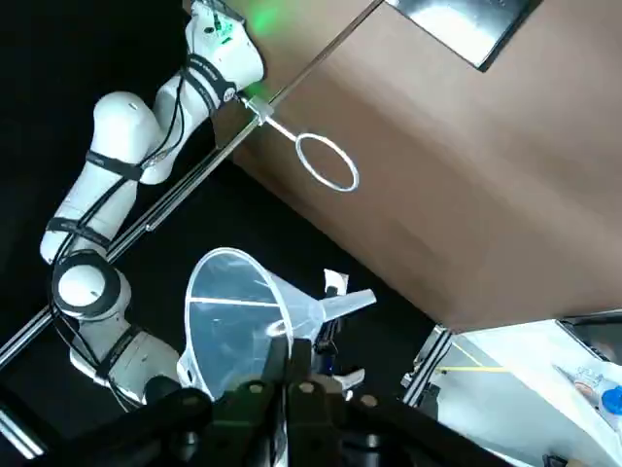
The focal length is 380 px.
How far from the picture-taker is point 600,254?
68.2cm

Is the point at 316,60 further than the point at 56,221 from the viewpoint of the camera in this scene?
No

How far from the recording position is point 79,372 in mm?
1120

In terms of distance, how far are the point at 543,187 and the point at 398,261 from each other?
2.081 ft

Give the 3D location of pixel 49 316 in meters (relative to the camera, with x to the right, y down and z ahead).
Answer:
(-0.798, 0.236, 1.131)

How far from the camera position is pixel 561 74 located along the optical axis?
1.628 ft

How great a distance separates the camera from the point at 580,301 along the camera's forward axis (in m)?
0.812

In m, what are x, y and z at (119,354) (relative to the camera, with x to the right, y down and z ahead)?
(-0.351, 0.210, 0.679)

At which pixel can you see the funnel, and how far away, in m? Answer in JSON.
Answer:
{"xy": [237, 311], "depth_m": 0.223}

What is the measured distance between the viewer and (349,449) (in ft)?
0.304

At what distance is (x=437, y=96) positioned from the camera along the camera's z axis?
2.138 feet

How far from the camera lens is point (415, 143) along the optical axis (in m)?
0.777

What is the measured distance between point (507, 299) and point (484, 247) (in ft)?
0.678

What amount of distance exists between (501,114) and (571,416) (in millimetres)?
1220

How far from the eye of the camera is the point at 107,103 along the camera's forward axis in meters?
0.704

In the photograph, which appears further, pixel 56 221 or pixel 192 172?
pixel 192 172

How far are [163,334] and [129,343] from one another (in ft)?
2.209

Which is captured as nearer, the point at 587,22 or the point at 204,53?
the point at 587,22

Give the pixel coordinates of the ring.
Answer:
(327, 161)
